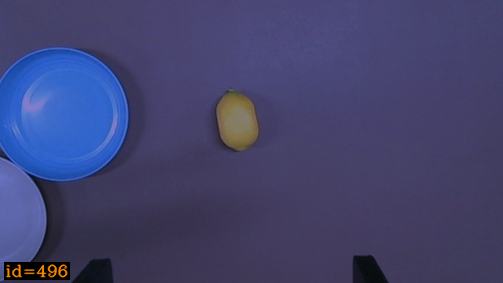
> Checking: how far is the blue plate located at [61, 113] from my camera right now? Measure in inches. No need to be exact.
24 inches
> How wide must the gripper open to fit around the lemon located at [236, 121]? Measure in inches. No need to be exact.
2 inches
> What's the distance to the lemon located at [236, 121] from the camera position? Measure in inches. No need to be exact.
23 inches
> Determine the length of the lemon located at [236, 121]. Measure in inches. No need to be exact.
4 inches
